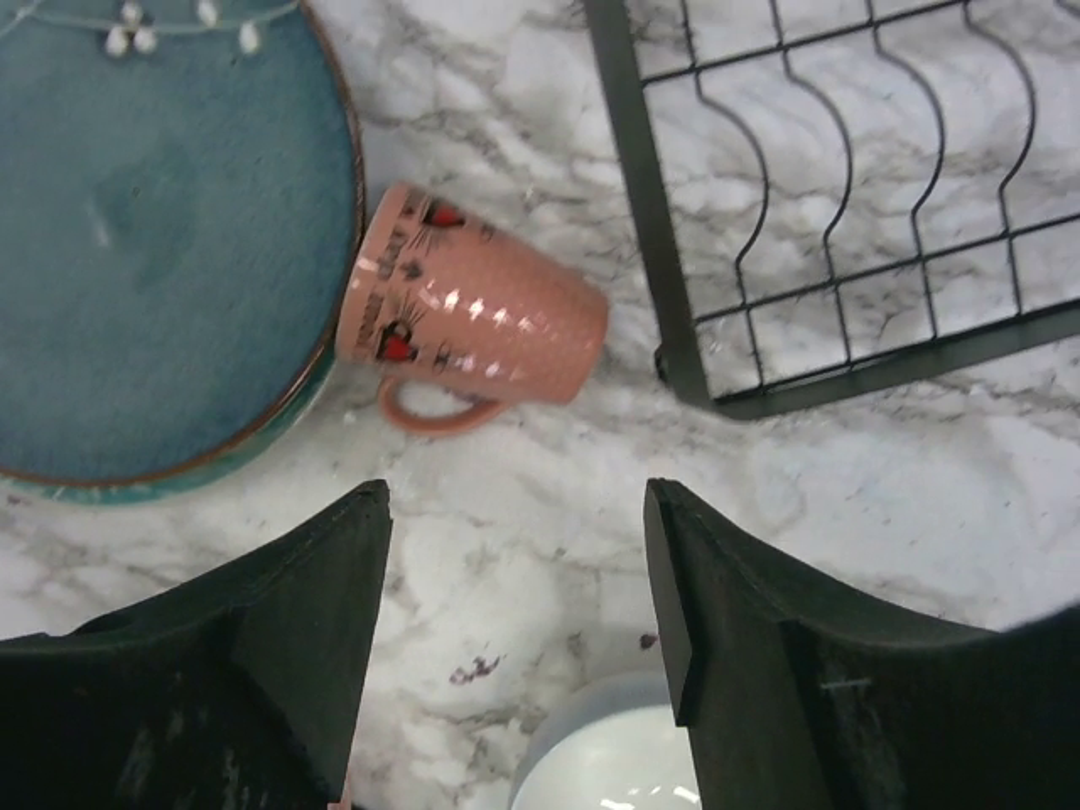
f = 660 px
How wide is the lettered salmon mug where the fingers would close on it? -> 8.8 cm
